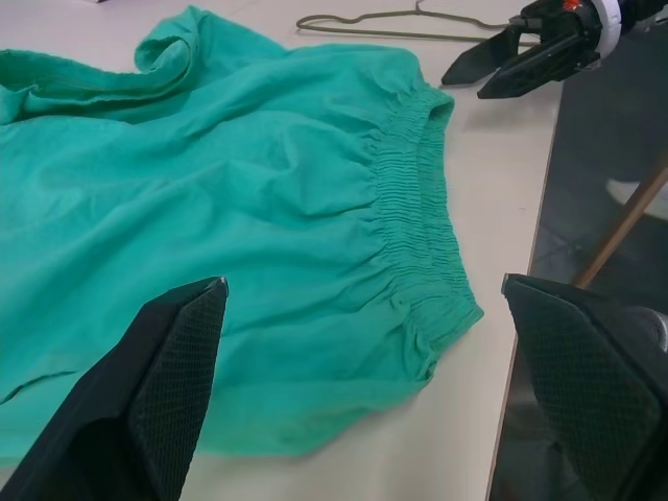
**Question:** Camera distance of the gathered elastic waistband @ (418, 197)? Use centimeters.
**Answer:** The camera is 25.6 centimeters from the gathered elastic waistband @ (418, 197).

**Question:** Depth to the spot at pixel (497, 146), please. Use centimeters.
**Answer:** The depth is 31.5 centimeters.

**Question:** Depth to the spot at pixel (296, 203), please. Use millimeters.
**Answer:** Maybe 246 millimeters.

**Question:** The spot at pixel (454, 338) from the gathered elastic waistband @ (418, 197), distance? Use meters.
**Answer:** I get 0.094 meters.

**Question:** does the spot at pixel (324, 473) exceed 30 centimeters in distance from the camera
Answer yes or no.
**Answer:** no

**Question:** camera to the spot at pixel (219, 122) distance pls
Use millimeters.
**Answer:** Looks like 311 millimeters.

